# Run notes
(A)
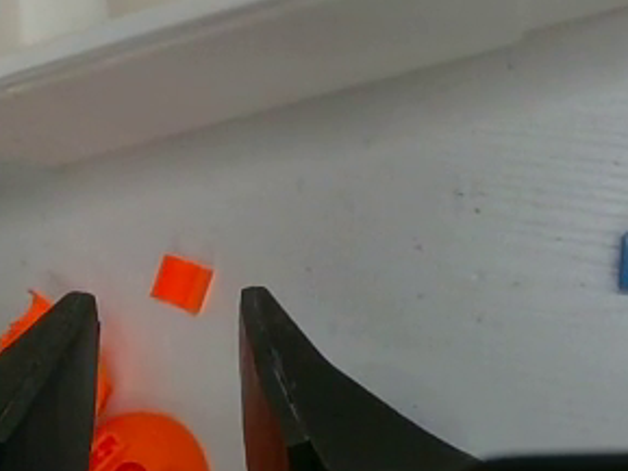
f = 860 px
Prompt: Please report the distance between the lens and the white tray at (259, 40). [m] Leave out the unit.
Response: 0.229

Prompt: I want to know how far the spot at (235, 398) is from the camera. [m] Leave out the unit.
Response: 0.287

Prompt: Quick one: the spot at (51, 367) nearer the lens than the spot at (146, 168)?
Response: Yes.

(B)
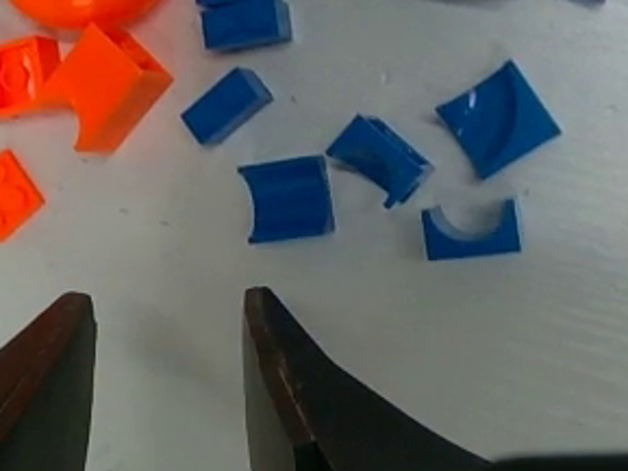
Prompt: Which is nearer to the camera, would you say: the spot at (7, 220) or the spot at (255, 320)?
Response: spot at (255, 320)

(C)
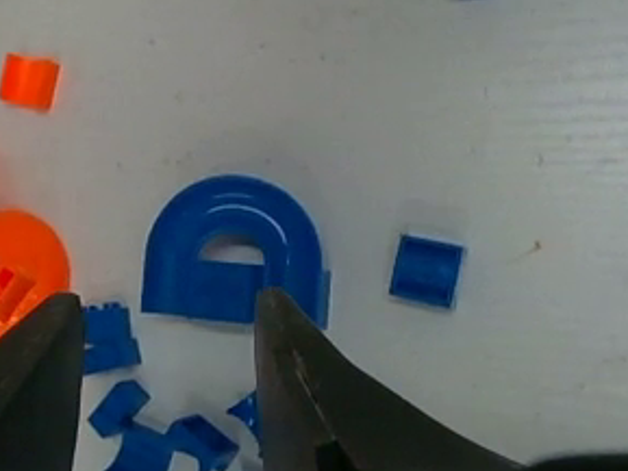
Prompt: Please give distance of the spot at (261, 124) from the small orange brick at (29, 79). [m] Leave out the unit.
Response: 0.081

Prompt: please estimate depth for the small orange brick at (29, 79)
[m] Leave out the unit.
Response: 0.267

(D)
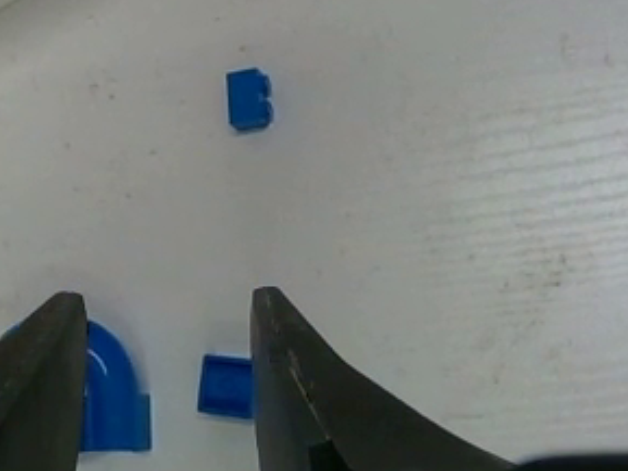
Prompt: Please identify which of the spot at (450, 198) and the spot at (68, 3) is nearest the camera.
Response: spot at (450, 198)

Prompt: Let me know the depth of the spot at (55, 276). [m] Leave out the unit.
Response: 0.261

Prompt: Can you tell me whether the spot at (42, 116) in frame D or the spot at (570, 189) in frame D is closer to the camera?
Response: spot at (570, 189) in frame D

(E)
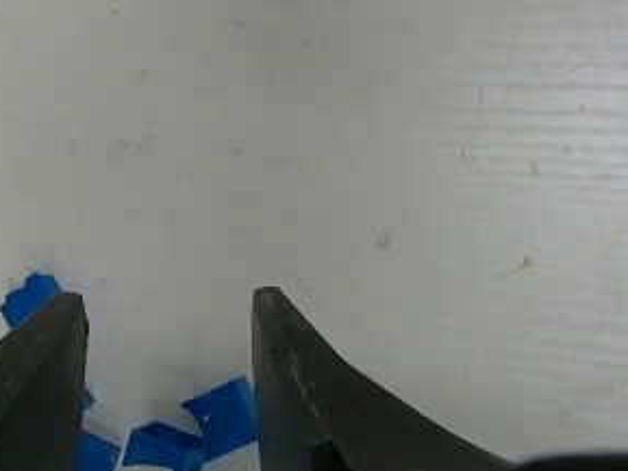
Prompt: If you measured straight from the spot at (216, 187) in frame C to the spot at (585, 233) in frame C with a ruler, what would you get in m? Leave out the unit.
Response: 0.094

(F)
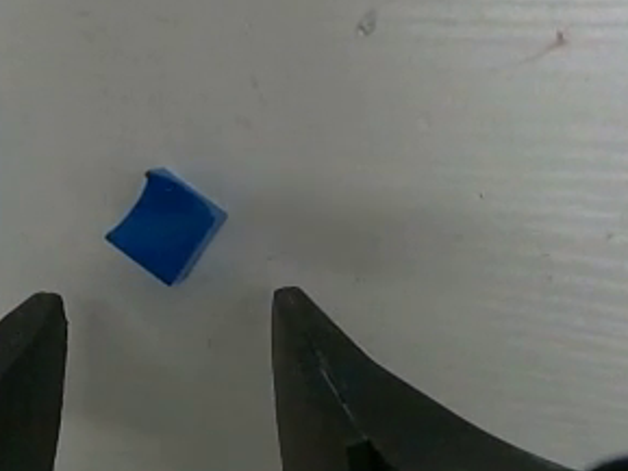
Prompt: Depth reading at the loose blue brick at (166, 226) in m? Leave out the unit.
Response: 0.161

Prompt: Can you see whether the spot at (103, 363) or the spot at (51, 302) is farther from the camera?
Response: spot at (103, 363)

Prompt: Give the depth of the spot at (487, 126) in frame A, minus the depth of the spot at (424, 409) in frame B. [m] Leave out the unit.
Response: 0.103

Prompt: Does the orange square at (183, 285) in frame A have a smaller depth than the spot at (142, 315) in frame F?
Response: No.

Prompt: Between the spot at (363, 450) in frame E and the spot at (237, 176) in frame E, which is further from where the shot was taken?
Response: spot at (237, 176) in frame E

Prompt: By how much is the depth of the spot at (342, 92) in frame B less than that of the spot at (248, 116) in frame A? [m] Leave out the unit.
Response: 0.128

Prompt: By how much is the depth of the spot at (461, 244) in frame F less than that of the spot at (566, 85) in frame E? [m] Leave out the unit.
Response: 0.049

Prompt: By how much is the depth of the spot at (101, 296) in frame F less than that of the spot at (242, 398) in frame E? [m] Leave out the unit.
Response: 0.044

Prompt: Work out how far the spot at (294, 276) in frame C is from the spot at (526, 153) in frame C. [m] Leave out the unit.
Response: 0.066

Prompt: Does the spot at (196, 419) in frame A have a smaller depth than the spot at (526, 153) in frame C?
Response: No.

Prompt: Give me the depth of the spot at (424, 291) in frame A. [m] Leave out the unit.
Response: 0.275

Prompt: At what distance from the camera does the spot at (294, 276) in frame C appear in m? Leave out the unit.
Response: 0.228

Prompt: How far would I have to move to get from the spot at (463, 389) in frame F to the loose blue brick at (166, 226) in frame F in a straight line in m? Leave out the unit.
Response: 0.062

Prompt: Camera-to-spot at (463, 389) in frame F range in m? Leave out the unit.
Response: 0.161

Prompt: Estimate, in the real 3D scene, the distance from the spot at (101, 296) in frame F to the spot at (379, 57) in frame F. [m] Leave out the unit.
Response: 0.071

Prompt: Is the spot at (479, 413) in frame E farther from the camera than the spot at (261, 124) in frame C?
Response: No.

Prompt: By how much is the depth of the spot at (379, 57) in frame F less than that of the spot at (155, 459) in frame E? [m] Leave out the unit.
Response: 0.059

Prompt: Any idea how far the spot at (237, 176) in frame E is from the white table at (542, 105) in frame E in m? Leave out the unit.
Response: 0.076

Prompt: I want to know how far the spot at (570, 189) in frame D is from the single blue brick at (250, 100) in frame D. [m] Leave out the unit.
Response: 0.088

